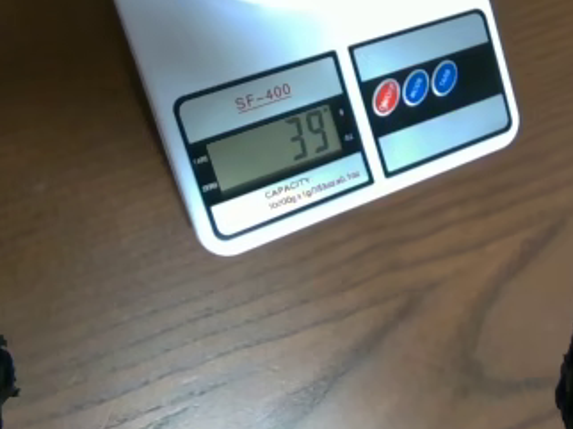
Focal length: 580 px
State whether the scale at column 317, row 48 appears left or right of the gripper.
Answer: right
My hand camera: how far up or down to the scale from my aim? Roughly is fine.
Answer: up 11 mm
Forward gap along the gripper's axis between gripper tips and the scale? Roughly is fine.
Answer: 150 mm
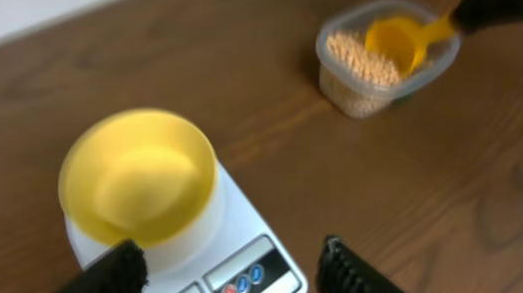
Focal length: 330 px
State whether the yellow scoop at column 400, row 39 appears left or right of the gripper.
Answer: right
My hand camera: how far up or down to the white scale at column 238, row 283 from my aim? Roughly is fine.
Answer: down 151 mm
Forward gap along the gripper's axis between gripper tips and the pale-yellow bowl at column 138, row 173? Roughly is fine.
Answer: 181 mm
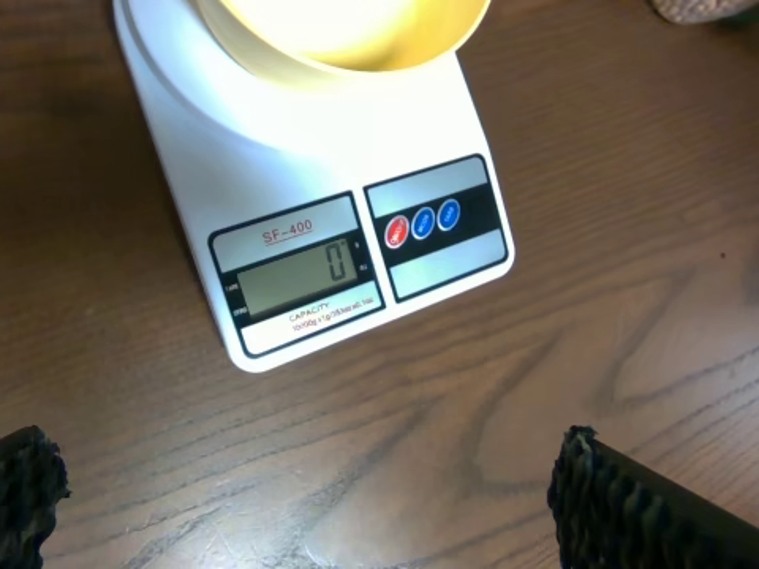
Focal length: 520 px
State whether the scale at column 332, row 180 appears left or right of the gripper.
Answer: right
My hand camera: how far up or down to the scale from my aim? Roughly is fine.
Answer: up 14 mm
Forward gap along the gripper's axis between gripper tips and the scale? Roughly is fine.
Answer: 152 mm
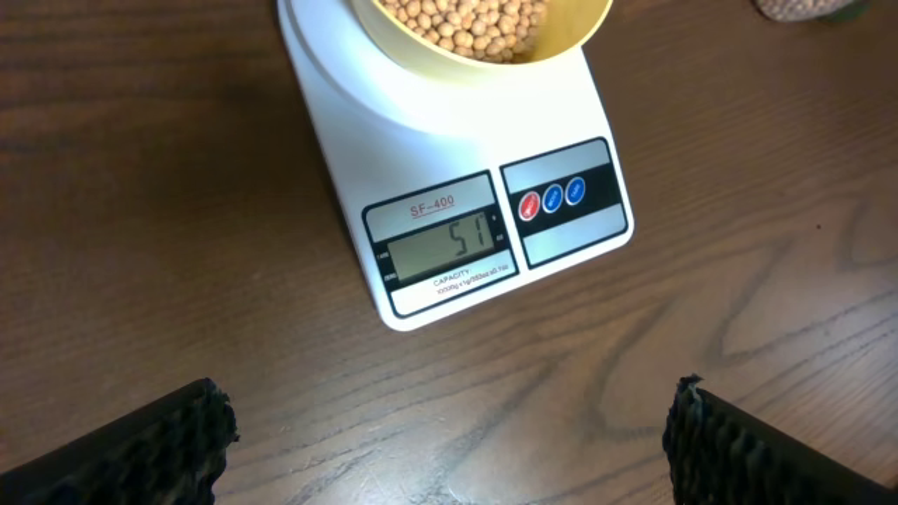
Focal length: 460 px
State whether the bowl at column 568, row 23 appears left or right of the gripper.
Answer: right
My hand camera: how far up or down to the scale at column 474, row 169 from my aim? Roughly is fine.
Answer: up 10 mm
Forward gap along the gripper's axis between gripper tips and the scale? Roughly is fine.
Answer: 150 mm
